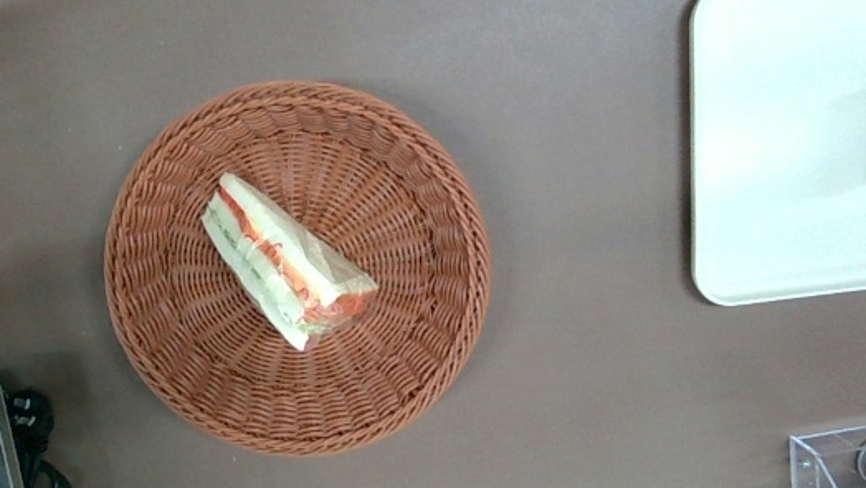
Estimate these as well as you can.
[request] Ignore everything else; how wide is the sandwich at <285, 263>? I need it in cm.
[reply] 6.1
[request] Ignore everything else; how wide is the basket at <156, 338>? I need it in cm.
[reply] 29.2
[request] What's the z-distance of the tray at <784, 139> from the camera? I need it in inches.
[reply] 20.4
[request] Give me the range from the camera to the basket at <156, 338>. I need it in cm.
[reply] 51.6
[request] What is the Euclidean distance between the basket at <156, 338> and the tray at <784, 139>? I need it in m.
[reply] 0.535
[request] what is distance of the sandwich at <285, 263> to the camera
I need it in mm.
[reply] 434
